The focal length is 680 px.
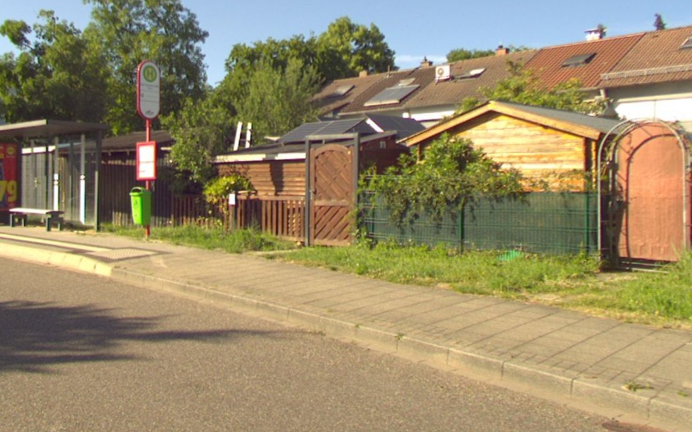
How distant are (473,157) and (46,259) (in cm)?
755

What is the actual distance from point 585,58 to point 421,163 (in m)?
25.3

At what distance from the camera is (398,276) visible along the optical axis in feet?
29.6

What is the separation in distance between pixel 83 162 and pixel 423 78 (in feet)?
95.0

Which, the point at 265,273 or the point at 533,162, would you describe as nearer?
the point at 265,273

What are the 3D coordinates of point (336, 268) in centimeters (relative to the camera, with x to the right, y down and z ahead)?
(-15, 71, 970)

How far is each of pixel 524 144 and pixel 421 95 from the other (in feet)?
89.0

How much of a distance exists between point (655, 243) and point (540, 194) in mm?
1569

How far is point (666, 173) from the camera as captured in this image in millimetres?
10100

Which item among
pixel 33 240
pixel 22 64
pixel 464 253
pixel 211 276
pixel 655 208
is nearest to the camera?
pixel 211 276

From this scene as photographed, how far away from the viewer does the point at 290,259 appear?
10.8 meters

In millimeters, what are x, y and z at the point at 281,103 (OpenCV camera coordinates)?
(-2955, -4968, 30747)

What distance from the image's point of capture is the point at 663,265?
406 inches

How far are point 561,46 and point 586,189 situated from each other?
29.0 m

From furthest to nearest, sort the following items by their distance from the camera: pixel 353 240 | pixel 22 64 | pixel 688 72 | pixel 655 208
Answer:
pixel 22 64, pixel 688 72, pixel 353 240, pixel 655 208

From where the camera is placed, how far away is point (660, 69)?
29.9m

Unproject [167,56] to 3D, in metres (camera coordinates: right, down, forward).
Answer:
(-10.44, -9.12, 38.82)

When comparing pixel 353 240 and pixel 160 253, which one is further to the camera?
pixel 353 240

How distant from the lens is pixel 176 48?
39.8m

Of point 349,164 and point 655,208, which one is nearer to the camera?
point 655,208

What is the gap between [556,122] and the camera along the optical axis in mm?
11215

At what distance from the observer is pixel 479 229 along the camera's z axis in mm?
11359

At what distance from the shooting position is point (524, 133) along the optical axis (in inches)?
462
